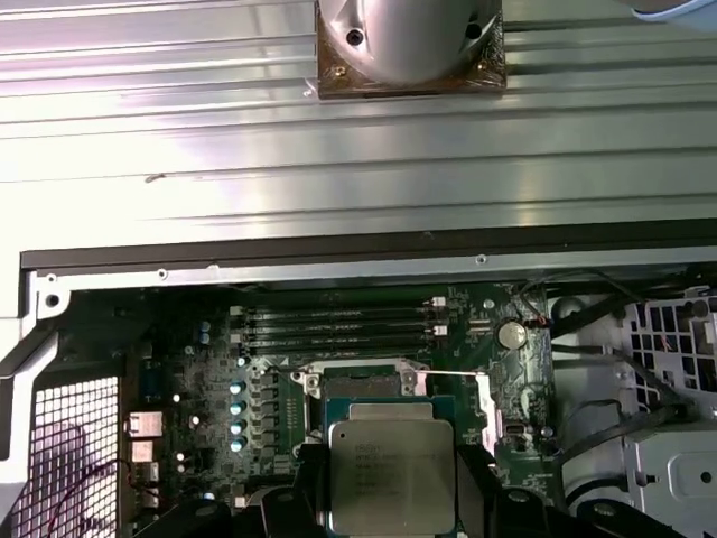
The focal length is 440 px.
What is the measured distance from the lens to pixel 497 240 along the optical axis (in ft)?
0.620

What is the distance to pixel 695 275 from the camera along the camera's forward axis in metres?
0.285

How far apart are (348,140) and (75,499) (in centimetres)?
31.8

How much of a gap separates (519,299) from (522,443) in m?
0.104

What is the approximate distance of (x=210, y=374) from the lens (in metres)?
0.334

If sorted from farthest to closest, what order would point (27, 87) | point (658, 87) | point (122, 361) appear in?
1. point (27, 87)
2. point (658, 87)
3. point (122, 361)

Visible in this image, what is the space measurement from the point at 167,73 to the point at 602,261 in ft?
1.286

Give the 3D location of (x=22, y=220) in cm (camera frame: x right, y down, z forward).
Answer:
(-29.7, -4.9, 38.8)

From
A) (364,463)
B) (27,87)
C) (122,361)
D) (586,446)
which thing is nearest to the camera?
(364,463)

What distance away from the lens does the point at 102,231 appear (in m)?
0.384

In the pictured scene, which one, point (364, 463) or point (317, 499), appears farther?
point (364, 463)

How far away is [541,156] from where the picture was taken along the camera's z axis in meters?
0.371

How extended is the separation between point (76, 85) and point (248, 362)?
0.993 feet

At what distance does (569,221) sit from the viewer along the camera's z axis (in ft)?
1.190

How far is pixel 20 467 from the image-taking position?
207 millimetres

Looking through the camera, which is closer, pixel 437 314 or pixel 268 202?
pixel 437 314

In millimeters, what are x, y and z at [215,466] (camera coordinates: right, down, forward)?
(-106, 142, 326)

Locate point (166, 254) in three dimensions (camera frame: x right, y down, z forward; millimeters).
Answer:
(-83, -9, 191)

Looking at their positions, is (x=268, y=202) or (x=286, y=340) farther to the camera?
(x=268, y=202)

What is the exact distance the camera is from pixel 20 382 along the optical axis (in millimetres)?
204

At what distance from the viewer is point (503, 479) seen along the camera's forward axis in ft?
1.047

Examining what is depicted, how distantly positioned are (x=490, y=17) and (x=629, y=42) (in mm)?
131

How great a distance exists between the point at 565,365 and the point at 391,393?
5.43 inches
